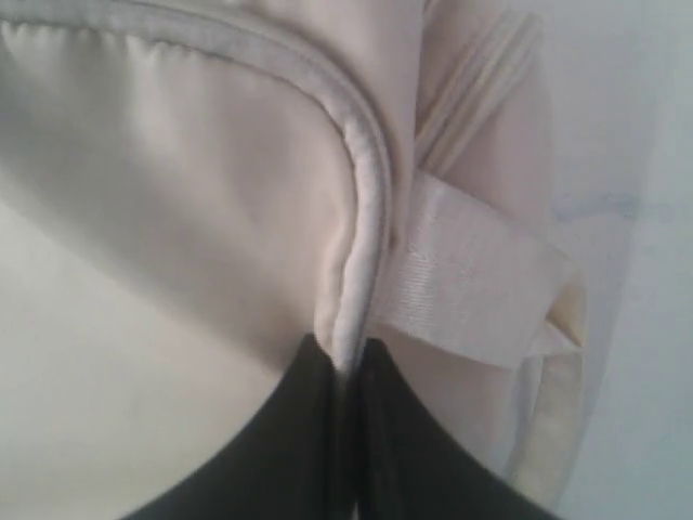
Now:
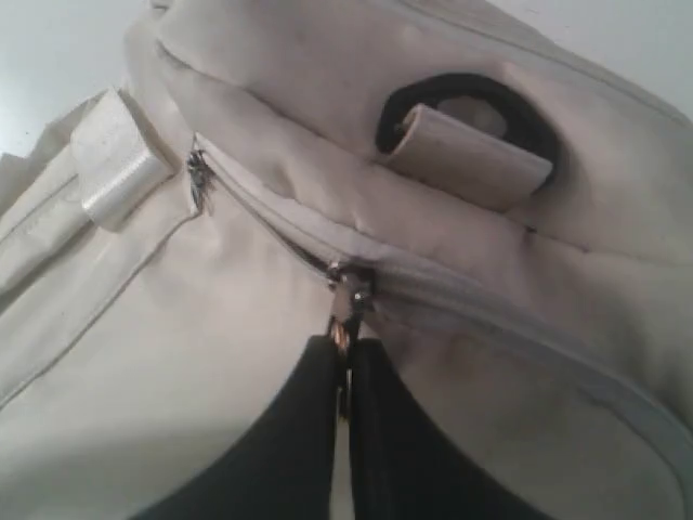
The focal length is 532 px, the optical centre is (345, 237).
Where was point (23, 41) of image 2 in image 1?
out of view
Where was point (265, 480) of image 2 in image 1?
on the gripper
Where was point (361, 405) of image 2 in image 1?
on the gripper
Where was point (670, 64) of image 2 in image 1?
out of view
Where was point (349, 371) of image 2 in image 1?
on the gripper
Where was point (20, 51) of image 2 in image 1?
out of view
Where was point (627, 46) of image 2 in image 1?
out of view
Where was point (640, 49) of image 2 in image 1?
out of view
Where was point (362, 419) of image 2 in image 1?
on the gripper
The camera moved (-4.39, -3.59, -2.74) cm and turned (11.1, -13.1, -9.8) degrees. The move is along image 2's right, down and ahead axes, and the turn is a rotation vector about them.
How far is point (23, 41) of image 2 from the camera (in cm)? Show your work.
In image 1: out of view, so can't triangulate
Depth by eye ≈ 44.8 cm
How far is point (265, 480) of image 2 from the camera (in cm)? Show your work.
In image 1: it moves with the camera, so can't triangulate
Depth by eye ≈ 6.6 cm
